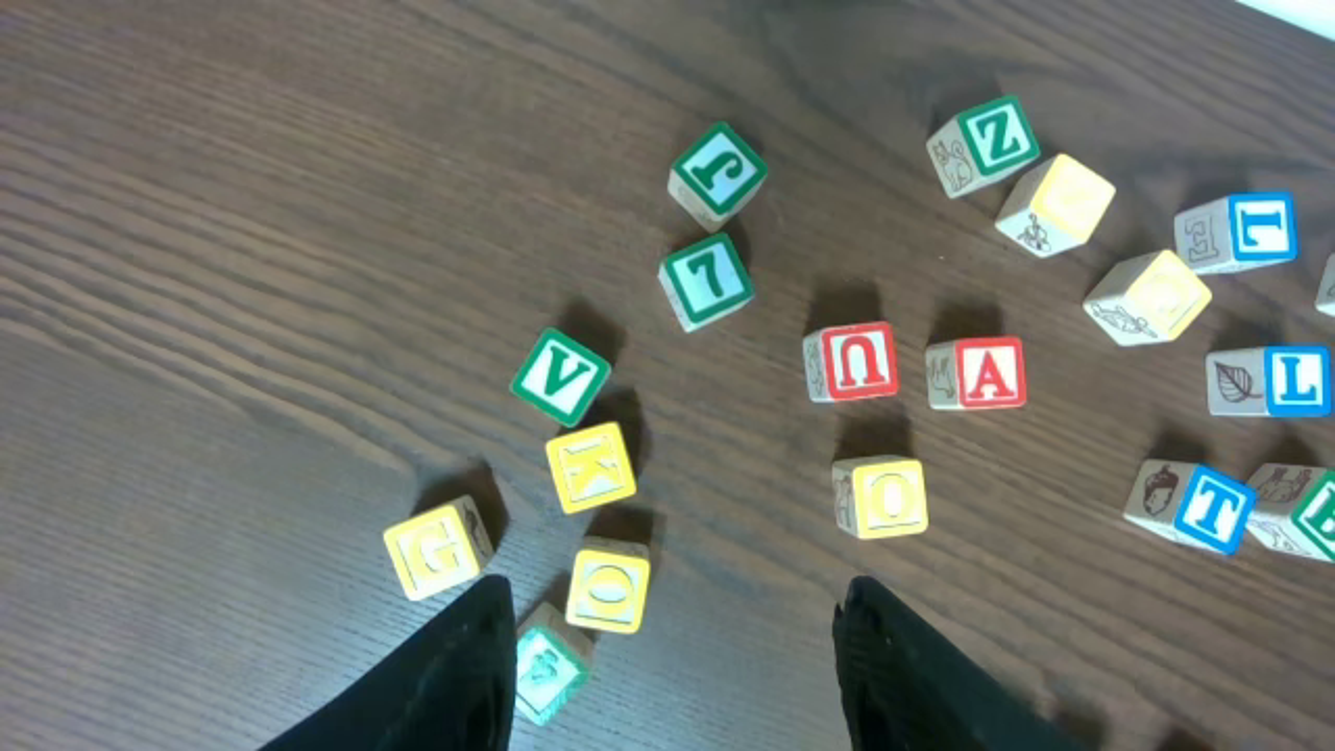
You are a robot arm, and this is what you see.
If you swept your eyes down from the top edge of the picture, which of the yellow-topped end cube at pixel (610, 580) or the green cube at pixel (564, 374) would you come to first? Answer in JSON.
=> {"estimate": "the green cube"}
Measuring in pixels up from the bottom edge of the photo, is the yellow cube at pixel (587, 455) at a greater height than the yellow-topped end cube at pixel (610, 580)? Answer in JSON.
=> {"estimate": "yes"}
